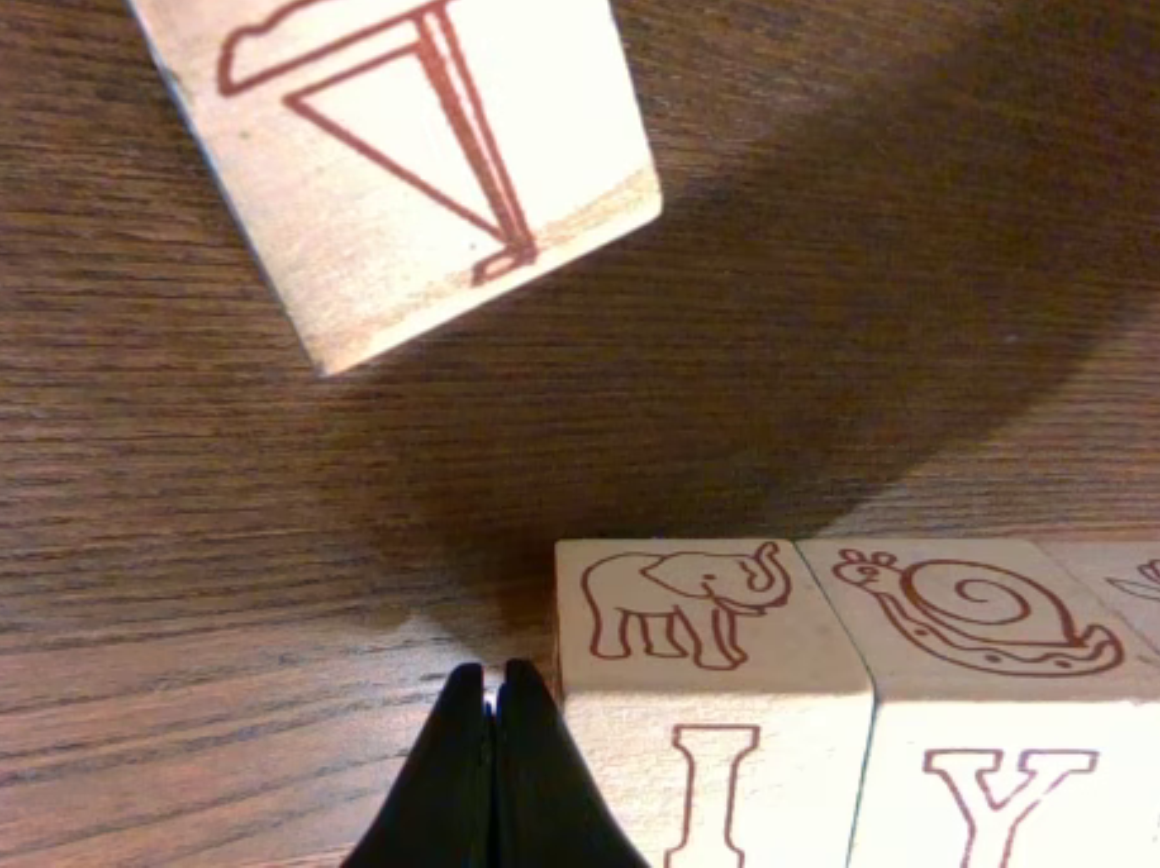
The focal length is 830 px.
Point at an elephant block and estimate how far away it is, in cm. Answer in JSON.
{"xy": [705, 694], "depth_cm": 8.0}
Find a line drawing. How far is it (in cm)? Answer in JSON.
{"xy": [388, 145], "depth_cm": 5.6}
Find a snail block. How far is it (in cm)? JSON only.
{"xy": [971, 694], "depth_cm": 7.9}
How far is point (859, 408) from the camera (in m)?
0.120
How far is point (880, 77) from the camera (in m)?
0.103
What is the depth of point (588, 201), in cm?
6.2
